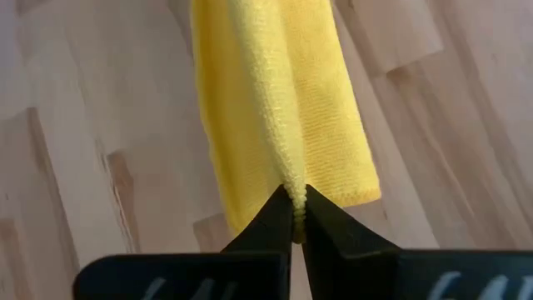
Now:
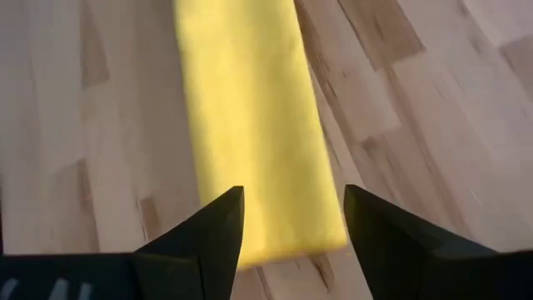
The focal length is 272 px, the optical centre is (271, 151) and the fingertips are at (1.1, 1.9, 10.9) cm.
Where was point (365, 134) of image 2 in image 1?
[393, 62]
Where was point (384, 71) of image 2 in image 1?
out of view
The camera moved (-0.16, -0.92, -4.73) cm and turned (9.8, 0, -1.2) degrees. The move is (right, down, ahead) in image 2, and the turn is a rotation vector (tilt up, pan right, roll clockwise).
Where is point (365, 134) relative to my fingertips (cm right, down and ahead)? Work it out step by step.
Match in image 1: (393, 62)
Lens distortion: small
Corrected for the turn = (393, 62) rotated by (-9.8, 0, 1.2) degrees = (390, 114)
Shift in x = 390 − 365 = 25 px
Pixels from centre = 390 − 271 = 119 px
Depth = (focal length × move right − pixels from centre × move ahead) / shift = (272 × (-0.16) − 119 × (-4.73)) / 25 = (-43.52 − (-562.87)) / 25 = 519.35 / 25 = 20.8 cm
Right of the camera = (x − centre x) × depth / focal length = (365 − 271) × 20.8 / 272 = 7.2 cm
Down from the camera = (y − centre y) × depth / focal length = (134 − 151) × 20.8 / 272 = -1.3 cm
From the fingertips = (right, down, depth) − fingertips = (7.2, -1.3, 20.8) − (1.1, 1.9, 10.9) = (6.1, -3.2, 9.9) cm
Between the fingers? no
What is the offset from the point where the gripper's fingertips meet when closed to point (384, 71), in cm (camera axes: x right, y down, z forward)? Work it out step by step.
Match in image 1: out of view, so can't triangulate
Depth ≈ 21.5 cm
Right of the camera = (x − centre x) × depth / focal length = (384 − 271) × 21.5 / 272 = 8.9 cm
Down from the camera = (y − centre y) × depth / focal length = (71 − 151) × 21.5 / 272 = -6.3 cm
From the fingertips = (right, down, depth) − fingertips = (8.9, -6.3, 21.5) − (1.1, 1.9, 10.9) = (7.8, -8.2, 10.6) cm
Between the fingers? no
